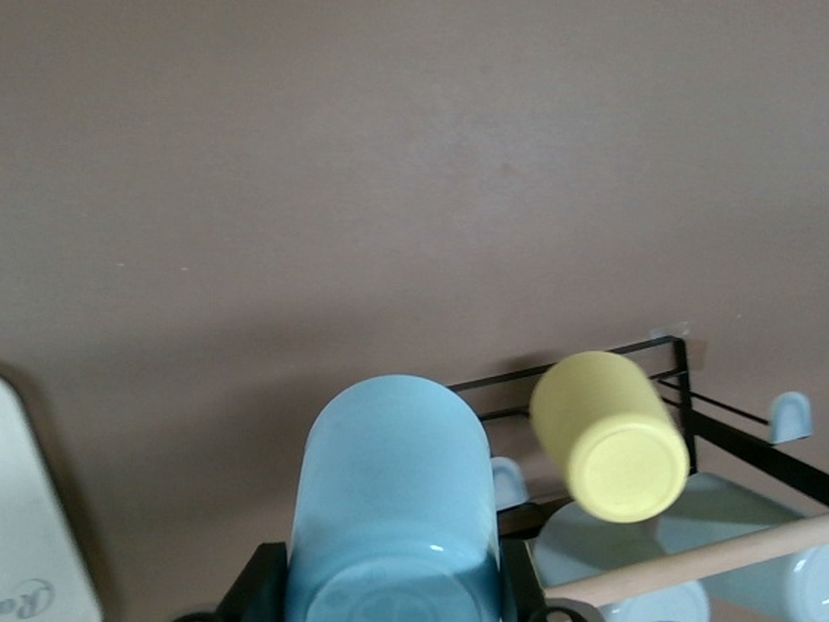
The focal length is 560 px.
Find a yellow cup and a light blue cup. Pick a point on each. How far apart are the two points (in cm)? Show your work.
Yellow cup: at (609, 437), depth: about 26.1 cm
Light blue cup: at (397, 538), depth: about 13.2 cm
Offset across the image: about 9.1 cm
Depth offset = 26.1 - 13.2 = 12.9 cm
Total distance = sqrt(offset across the image^2 + depth offset^2) = sqrt(9.1^2 + 12.9^2) = 15.8 cm
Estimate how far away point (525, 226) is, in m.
0.401
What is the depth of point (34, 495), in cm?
37.8
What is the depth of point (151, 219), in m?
0.361
